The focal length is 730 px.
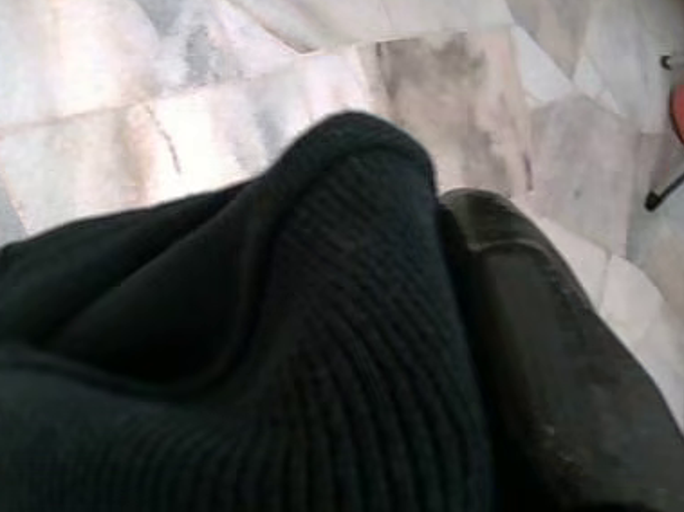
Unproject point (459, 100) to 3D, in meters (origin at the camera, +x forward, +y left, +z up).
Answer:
(1.236, -0.199, 0.265)

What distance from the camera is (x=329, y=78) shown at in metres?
1.10

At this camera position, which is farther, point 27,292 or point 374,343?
point 27,292

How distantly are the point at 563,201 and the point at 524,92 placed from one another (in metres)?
0.21

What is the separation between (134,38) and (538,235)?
959 millimetres

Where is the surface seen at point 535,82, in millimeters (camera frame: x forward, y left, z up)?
(1364, -362, 327)

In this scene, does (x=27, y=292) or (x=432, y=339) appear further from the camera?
(x=27, y=292)

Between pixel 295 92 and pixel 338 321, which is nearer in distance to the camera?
pixel 338 321

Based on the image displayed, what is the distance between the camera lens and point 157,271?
84 mm

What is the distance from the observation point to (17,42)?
2.840ft

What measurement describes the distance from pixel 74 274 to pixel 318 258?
0.05 metres

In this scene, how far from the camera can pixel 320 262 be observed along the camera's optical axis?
0.06m

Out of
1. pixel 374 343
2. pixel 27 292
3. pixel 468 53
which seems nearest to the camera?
pixel 374 343

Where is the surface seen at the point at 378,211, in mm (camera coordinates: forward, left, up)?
(65, -3, 4)

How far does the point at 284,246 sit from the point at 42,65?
908 mm

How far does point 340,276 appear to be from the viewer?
6.1cm

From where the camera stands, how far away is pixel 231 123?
0.98 metres

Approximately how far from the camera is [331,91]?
109.2cm

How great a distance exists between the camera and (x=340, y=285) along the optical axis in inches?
2.39

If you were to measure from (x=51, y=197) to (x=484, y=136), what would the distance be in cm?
71.6

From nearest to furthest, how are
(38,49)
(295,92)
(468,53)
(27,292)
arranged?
(27,292) → (38,49) → (295,92) → (468,53)

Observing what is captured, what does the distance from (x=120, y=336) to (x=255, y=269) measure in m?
0.02

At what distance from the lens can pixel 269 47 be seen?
1.06 meters
